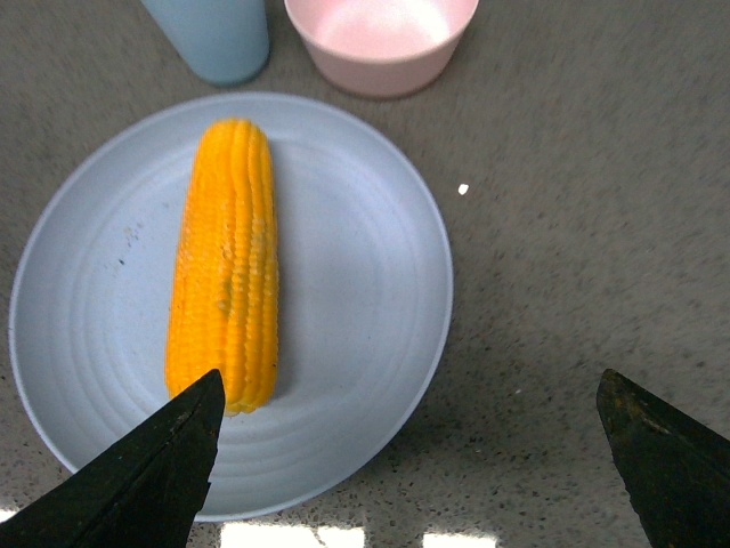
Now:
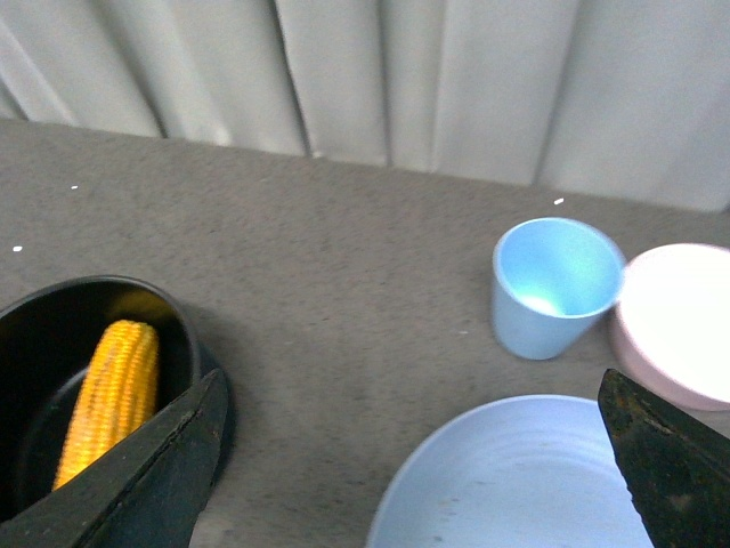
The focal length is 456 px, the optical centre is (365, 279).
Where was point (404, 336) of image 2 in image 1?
[89, 88]
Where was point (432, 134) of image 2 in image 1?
out of view
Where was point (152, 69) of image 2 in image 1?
out of view
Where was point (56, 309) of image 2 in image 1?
out of view
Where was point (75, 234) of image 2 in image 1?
out of view
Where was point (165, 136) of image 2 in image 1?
out of view
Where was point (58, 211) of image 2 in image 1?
out of view
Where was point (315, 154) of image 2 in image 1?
out of view
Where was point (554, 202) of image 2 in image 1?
out of view
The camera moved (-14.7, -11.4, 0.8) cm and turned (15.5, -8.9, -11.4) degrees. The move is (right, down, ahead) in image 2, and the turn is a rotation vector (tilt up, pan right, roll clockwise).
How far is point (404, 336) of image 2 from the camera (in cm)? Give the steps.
Match in image 1: (89, 88)
Lens distortion: small
With the camera's turn undone = (89, 88) rotated by (-15.5, 8.9, 11.4) degrees = (220, 192)
Disparity in x = 220 − 404 = -184 px
Pixels from centre = 220 − 365 = -145 px
Depth = (focal length × move right − pixels from centre × move ahead) ÷ disparity = (456 × (-14.7) − (-145) × 0.8) ÷ (-184) = (-6703.2 − (-116)) ÷ (-184) = -6587.2 ÷ (-184) = 35.8 cm
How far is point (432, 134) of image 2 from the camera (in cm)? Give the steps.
Match in image 1: out of view, so can't triangulate
Depth ≈ 41.9 cm
